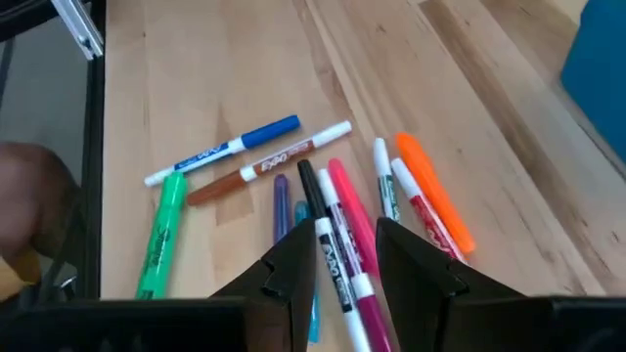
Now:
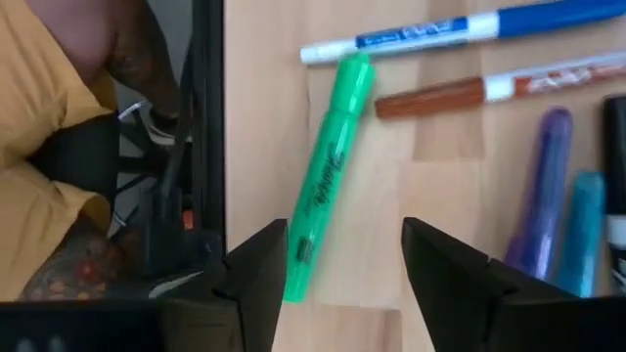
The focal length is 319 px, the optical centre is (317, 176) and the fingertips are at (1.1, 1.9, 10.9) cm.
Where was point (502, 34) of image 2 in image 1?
[246, 146]
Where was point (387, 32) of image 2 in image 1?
[190, 158]
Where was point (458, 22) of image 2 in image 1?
[223, 145]
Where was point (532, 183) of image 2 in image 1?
[276, 217]
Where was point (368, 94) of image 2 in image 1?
[183, 193]
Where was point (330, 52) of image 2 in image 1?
[161, 176]
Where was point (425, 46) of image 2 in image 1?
[211, 160]
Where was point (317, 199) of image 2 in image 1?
[153, 263]
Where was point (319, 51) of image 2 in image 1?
[155, 177]
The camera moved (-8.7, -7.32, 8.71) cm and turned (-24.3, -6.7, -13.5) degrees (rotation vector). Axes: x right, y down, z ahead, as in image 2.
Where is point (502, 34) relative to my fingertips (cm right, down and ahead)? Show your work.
Same point in image 1: (246, 146)
Lens distortion: small
Corrected for the turn = (246, 146) rotated by (24.3, 6.7, 13.5) degrees = (304, -17)
Shift in x = 304 - 502 = -198 px
Pixels from centre = 304 - 317 = -13 px
Depth = (focal length · move right - pixels from centre · move ahead) / shift = (319 · (-8.7) - (-13) · 8.71) / (-198) = (-2775.3 - (-113.23)) / (-198) = -2662.07 / (-198) = 13.4 cm
Right of the camera = (x - centre x) · depth / focal length = (502 - 317) · 13.4 / 319 = 7.8 cm
Down from the camera = (y - centre y) · depth / focal length = (34 - 176) · 13.4 / 319 = -6.0 cm
From the fingertips = (right, down, depth) - fingertips = (7.8, -6.0, 13.4) - (1.1, 1.9, 10.9) = (6.7, -7.9, 2.5) cm
Between the fingers? no
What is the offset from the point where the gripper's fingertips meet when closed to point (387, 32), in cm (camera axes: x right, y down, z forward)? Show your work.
Same point in image 1: (190, 158)
Lens distortion: small
Corrected for the turn = (190, 158) rotated by (24.3, 6.7, 13.5) degrees = (242, -15)
Shift in x = 242 - 387 = -145 px
Pixels from centre = 242 - 317 = -75 px
Depth = (focal length · move right - pixels from centre · move ahead) / shift = (319 · (-8.7) - (-75) · 8.71) / (-145) = (-2775.3 - (-653.25)) / (-145) = -2122.05 / (-145) = 14.6 cm
Right of the camera = (x - centre x) · depth / focal length = (387 - 317) · 14.6 / 319 = 3.2 cm
Down from the camera = (y - centre y) · depth / focal length = (32 - 176) · 14.6 / 319 = -6.6 cm
From the fingertips = (right, down, depth) - fingertips = (3.2, -6.6, 14.6) - (1.1, 1.9, 10.9) = (2.1, -8.5, 3.7) cm
Between the fingers? no
